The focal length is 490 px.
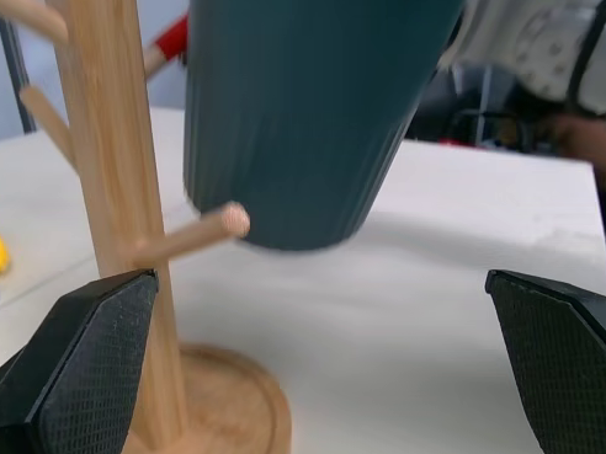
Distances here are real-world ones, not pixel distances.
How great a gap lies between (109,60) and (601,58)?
9.56 inches

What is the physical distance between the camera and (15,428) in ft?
0.173

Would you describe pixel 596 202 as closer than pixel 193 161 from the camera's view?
No

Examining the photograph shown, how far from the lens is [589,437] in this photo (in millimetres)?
70

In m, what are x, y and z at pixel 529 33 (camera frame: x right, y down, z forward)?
(0.121, -0.104, 0.270)

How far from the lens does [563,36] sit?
262 mm

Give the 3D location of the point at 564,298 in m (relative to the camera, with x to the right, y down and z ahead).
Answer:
(0.042, 0.012, 0.080)

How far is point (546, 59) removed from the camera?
0.889ft

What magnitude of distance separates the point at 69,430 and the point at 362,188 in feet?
0.456

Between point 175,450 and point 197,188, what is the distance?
0.399ft

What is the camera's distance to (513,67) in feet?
0.933

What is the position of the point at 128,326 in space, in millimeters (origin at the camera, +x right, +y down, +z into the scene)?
(-31, 18, 83)

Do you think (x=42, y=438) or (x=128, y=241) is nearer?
(x=42, y=438)

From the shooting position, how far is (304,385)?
0.275m

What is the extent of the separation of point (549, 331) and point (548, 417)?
0.014 m

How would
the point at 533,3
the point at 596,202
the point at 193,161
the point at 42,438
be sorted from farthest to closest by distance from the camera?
the point at 596,202, the point at 533,3, the point at 193,161, the point at 42,438

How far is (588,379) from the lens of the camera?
7.1 centimetres

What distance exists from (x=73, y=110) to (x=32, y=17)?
0.028 m

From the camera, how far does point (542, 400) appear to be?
0.082 meters

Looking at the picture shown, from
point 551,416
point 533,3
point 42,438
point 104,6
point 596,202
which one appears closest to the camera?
point 42,438

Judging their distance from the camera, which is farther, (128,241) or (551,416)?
(128,241)

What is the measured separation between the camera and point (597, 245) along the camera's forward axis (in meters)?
0.445

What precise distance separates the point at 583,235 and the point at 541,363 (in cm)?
43.7
